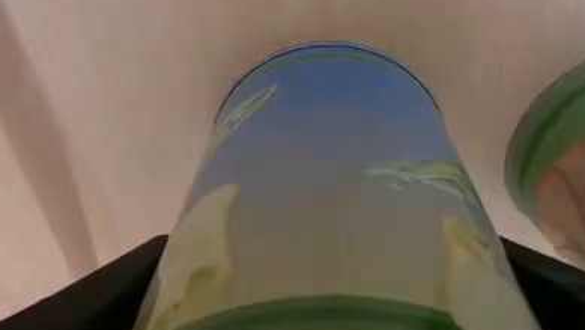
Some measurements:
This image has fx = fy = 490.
Give me the depth of pixel (433, 44). In inches, please. Tell me briefly. Answer: I'd say 5.7 in.
Which one is closer to the lens, pixel (578, 183) or pixel (93, 231), in this image? Tell me briefly. Answer: It looks like pixel (578, 183) is nearer.
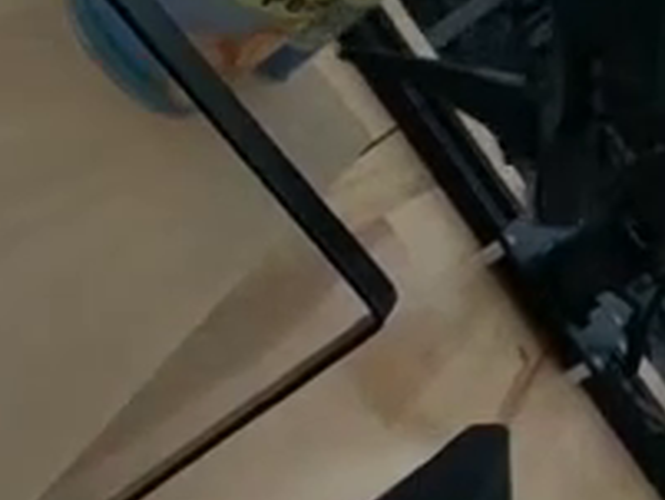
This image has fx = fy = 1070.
Give me the depth of pixel (289, 485). In inches, please. Tell me briefly. Answer: I'd say 18.0 in.
Which one is closer to the lens, pixel (196, 157) or pixel (570, 273), in this image? Tell me briefly. Answer: It looks like pixel (196, 157) is nearer.
